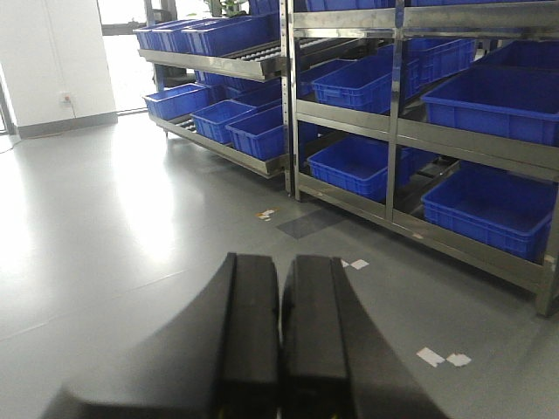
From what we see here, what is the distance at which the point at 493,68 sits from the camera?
163.7cm

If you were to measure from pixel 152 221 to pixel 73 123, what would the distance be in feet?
7.231

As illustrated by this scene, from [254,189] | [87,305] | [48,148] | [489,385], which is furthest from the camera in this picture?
[48,148]

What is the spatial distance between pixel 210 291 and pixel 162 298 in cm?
160.2

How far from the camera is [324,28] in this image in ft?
6.012

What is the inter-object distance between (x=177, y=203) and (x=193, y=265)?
26.21 inches

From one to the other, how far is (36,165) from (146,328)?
2.186 meters

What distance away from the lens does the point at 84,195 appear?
2561 mm

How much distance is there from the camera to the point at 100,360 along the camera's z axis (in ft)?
4.501

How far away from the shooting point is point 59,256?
1.925m

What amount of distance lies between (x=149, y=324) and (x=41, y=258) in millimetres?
752

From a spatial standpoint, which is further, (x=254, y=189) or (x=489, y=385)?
(x=254, y=189)

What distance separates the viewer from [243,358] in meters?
0.078

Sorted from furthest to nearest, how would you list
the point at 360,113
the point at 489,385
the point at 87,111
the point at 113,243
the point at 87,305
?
the point at 87,111
the point at 113,243
the point at 360,113
the point at 87,305
the point at 489,385

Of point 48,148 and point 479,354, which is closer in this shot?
point 479,354

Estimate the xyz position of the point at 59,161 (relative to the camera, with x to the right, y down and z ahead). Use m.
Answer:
(-1.555, -0.229, 3.208)

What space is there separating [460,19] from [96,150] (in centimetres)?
283.7

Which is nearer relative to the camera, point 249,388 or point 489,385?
point 249,388

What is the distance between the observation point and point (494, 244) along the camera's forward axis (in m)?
1.475

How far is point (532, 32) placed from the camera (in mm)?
1235

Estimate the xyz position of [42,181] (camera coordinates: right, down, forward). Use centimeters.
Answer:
(-148.0, -7.0, 282.2)

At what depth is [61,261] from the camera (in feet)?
6.182

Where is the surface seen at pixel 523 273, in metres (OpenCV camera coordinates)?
(0.824, 0.266, 1.413)
